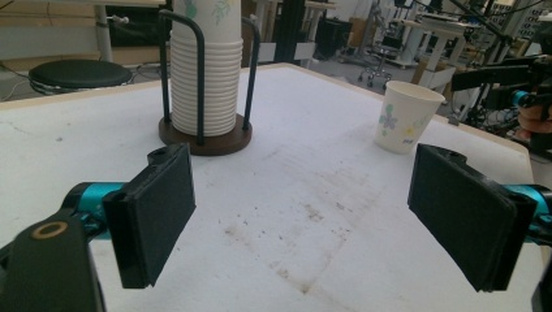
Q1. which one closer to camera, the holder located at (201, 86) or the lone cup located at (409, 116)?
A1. the holder

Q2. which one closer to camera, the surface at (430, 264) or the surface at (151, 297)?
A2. the surface at (151, 297)

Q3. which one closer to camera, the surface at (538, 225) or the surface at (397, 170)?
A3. the surface at (538, 225)

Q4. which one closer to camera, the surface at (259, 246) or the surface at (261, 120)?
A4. the surface at (259, 246)

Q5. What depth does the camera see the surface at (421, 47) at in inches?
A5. 158.5 inches

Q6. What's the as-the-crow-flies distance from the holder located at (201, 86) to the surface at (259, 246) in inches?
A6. 6.0 inches

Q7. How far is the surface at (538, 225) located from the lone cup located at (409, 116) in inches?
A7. 12.0 inches

